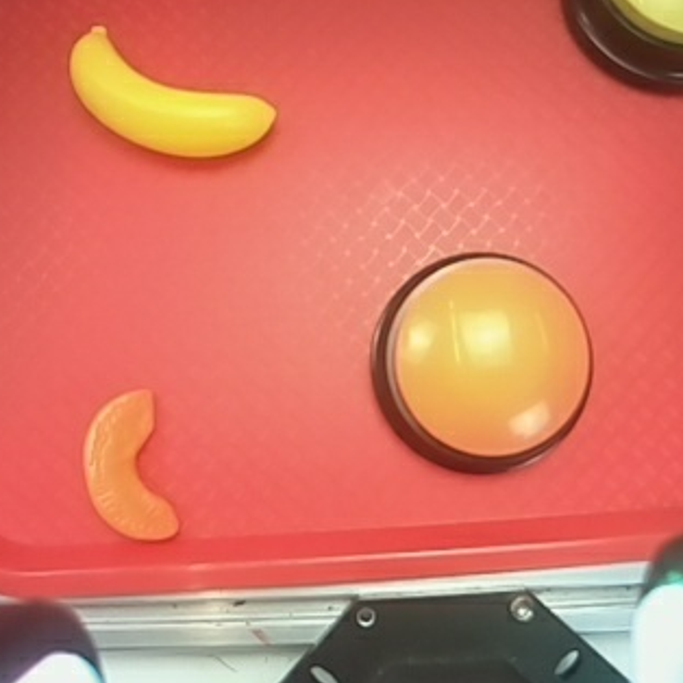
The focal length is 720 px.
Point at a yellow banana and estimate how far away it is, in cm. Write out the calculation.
Location: (181, 122)
Edges: (71, 63), (251, 145)
Size in pixels = sqrt((251 - 71)^2 + (145 - 63)^2) = 198 px
Actual size ≈ 8.4 cm
Depth = focal length * actual size / size in pixels = 720 * 8.4 / 198 = 30.5 cm
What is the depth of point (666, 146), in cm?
30.1
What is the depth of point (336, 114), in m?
0.301
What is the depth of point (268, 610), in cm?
29.5
